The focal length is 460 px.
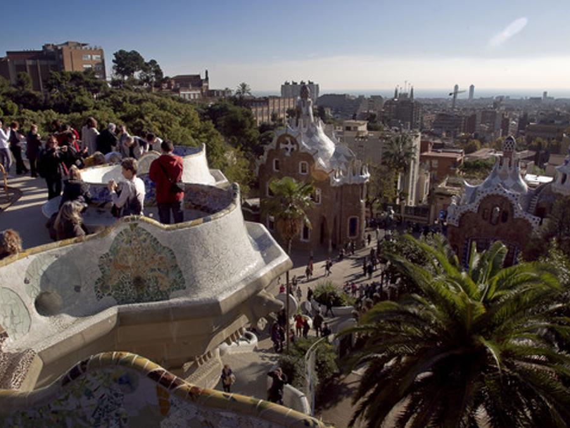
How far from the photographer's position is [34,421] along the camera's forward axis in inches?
98.8

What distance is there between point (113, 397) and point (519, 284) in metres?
6.88

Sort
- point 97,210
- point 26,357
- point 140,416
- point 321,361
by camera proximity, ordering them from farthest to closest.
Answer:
point 321,361
point 97,210
point 26,357
point 140,416

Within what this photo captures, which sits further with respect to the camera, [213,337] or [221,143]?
[221,143]

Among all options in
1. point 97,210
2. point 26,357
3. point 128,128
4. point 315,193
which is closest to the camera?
point 26,357

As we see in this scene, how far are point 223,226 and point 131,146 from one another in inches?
232

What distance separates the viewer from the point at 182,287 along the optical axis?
17.2 ft

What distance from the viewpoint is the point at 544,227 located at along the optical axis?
19.6 meters

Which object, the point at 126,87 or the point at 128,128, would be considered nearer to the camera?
the point at 128,128

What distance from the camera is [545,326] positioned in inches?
269

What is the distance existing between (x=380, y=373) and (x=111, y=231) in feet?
16.1

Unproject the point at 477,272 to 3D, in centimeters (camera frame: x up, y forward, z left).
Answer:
(-109, 870, -355)

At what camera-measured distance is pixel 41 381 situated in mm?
4121

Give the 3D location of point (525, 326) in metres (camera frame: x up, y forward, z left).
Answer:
(-1.64, 6.88, -3.50)

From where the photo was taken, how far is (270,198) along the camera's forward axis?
28826 millimetres

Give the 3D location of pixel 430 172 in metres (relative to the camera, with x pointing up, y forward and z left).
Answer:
(5.03, 56.03, -17.48)

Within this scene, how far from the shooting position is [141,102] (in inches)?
1980

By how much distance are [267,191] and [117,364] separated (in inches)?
1070

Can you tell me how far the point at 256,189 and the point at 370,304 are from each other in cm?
2542

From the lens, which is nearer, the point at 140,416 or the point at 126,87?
the point at 140,416

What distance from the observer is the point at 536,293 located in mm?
6754

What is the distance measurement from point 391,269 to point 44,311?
1323 centimetres

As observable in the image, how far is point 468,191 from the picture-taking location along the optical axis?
2334 cm
